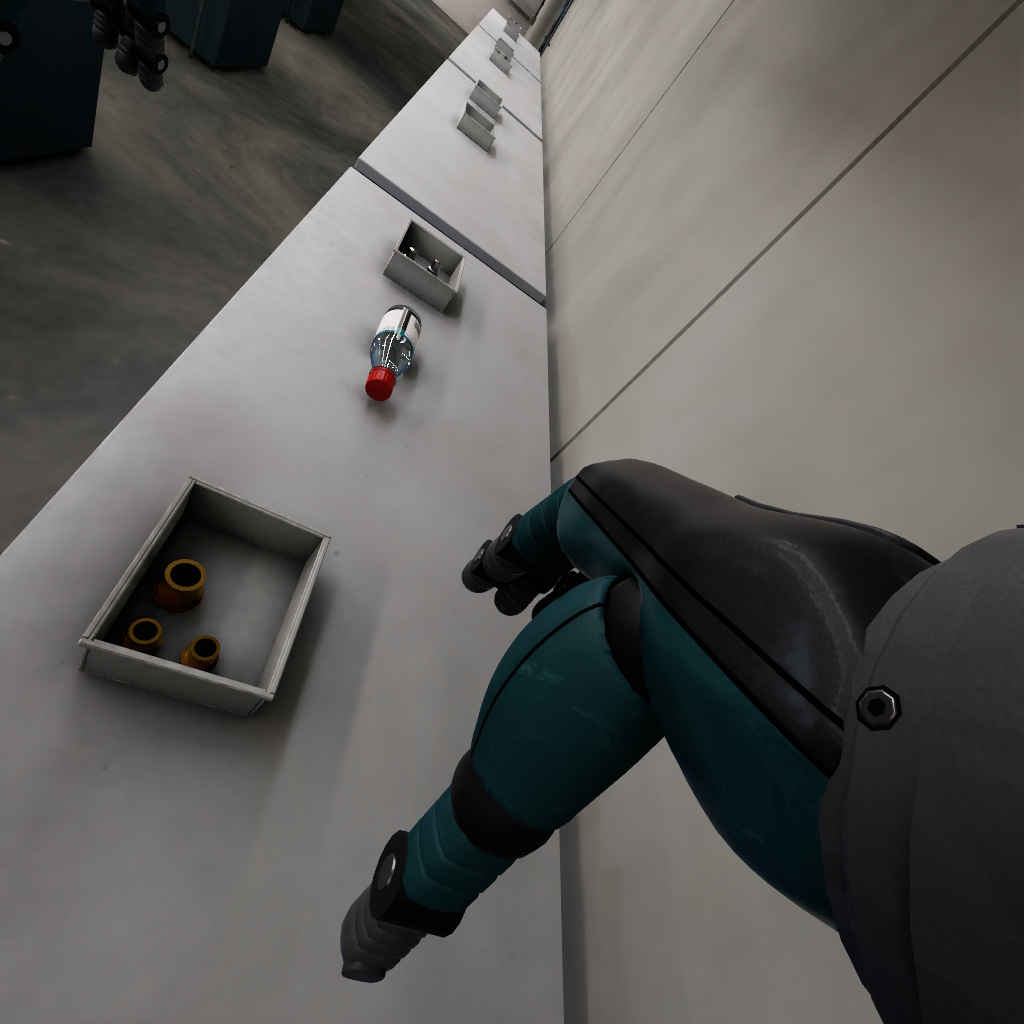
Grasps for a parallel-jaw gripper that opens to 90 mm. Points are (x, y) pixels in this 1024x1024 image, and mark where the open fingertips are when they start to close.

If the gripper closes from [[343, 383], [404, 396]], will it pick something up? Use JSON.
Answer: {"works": true}

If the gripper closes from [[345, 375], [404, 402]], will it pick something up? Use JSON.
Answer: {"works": true}

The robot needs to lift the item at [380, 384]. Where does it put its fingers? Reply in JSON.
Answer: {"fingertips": [[355, 379], [393, 402]]}

